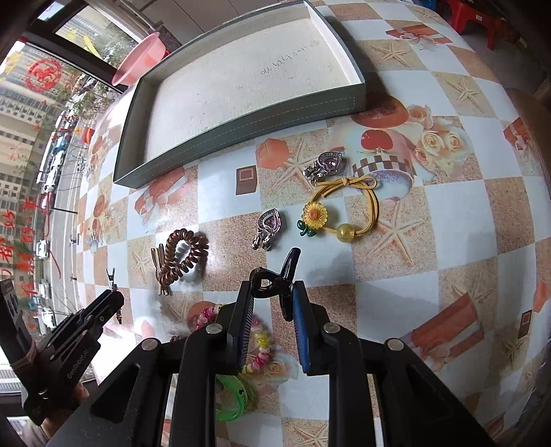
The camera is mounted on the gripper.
The surface at [265, 193] appears at a camera distance of eighteen centimetres.
Measured from the camera, the surface at [213, 139] is eighteen centimetres away.
Of the surface at [309, 317] and the surface at [422, 255], the one farther from the camera is the surface at [422, 255].
